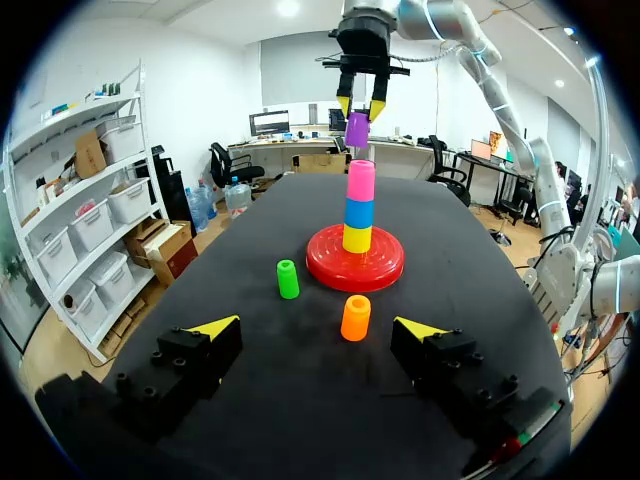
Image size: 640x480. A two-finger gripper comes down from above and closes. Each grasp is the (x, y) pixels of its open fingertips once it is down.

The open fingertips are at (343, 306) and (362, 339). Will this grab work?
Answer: Yes

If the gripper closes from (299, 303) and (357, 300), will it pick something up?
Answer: No

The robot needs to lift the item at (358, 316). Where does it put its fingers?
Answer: [[333, 318], [376, 324]]

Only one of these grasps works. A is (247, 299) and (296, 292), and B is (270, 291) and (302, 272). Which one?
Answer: B

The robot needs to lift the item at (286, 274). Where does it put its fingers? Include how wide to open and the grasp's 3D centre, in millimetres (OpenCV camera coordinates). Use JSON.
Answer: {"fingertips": [[271, 285], [304, 280]], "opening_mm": 47, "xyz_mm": [-52, 54, 289]}

